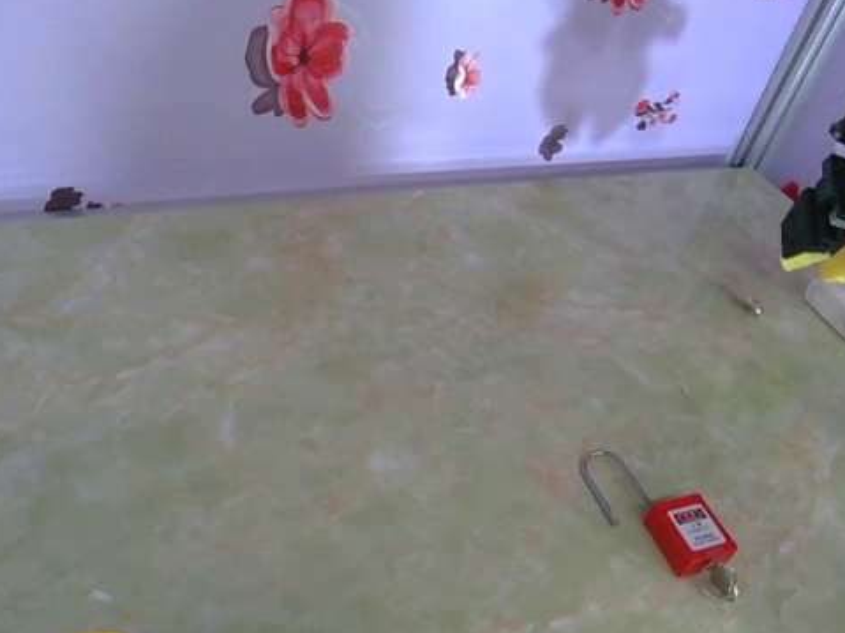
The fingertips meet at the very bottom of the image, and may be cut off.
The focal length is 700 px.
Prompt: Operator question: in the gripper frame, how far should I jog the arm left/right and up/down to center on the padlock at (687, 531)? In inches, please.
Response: 5.1 in to the right, 8.0 in down

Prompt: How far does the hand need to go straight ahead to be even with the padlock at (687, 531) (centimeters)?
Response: approx. 27.4 cm

